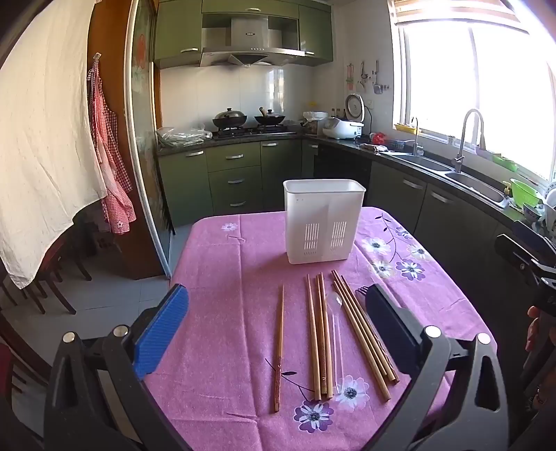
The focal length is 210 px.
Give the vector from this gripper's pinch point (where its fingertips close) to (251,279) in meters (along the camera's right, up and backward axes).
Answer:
(-0.046, -0.064, -0.263)

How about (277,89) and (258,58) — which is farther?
(277,89)

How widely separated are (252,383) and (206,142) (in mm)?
1720

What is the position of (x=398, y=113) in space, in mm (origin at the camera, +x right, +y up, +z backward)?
(1037, 962, -1402)

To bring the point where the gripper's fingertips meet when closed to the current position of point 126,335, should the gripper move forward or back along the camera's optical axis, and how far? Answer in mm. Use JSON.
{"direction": "back", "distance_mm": 67}

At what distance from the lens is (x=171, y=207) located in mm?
1720

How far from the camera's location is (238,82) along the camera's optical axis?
1836 mm

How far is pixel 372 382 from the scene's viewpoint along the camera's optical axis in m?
0.208

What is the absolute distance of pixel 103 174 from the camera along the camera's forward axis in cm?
81.8

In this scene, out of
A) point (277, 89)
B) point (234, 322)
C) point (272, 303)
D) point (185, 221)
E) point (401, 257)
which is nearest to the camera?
point (234, 322)

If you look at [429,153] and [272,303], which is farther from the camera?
[429,153]

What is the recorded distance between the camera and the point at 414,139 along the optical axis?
1.298 metres

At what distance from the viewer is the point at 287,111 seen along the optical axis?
7.139ft

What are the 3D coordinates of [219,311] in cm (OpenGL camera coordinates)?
(-9.3, -13.9, -32.7)

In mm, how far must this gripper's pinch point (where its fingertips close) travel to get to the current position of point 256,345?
200

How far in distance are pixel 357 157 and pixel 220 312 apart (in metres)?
1.249

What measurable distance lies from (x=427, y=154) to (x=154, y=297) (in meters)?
2.158

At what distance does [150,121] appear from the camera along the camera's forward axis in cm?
138.1

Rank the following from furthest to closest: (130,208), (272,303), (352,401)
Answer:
1. (130,208)
2. (272,303)
3. (352,401)

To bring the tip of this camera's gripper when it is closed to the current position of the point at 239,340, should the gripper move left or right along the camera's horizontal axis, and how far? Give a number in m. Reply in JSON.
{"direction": "left", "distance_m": 0.053}

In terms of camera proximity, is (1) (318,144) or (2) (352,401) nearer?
(2) (352,401)

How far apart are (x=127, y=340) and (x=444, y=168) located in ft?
4.954

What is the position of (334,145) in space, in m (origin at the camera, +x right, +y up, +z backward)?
(0.420, 0.589, -1.420)

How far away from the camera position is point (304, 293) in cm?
36.3

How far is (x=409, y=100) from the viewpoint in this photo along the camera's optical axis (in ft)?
4.299

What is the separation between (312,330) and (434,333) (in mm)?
258

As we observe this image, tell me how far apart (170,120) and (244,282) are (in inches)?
81.87
